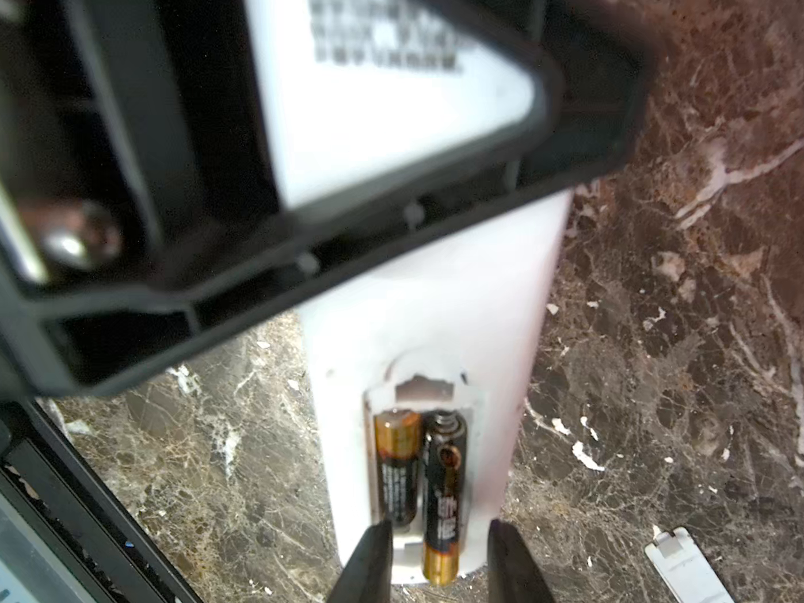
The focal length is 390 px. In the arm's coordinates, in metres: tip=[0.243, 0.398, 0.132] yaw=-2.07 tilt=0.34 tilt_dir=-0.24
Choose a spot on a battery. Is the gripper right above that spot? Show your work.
Battery: pixel (443, 493)
Where the gripper would land: (433, 538)
Offset right in the picture ≈ 0.003 m
Offset up in the picture ≈ 0.014 m
Picture right, in the arm's axes = (cos(yaw), sin(yaw)) = (cos(-2.07), sin(-2.07)) = (-0.479, -0.878)
Picture up, in the arm's axes = (-sin(yaw), cos(yaw)) = (0.878, -0.479)
Move = offset right * picture right + offset up * picture up = 0.003 * (-0.479, -0.878) + 0.014 * (0.878, -0.479) = (0.011, -0.009) m
Target = tip + move = (0.243, 0.398) + (0.011, -0.009) = (0.254, 0.389) m
Length of the move = sqrt(0.011^2 + (-0.009)^2) = 0.014 m
Lined up (within 0.02 m)? 0.014 < 0.02, so yes
